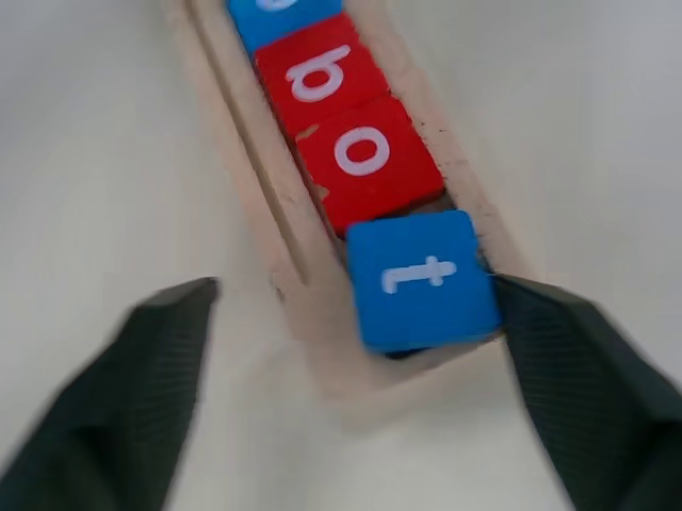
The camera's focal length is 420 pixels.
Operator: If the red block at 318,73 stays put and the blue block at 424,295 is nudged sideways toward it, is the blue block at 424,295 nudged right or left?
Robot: left
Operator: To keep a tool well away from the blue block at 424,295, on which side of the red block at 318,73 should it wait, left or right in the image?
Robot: left
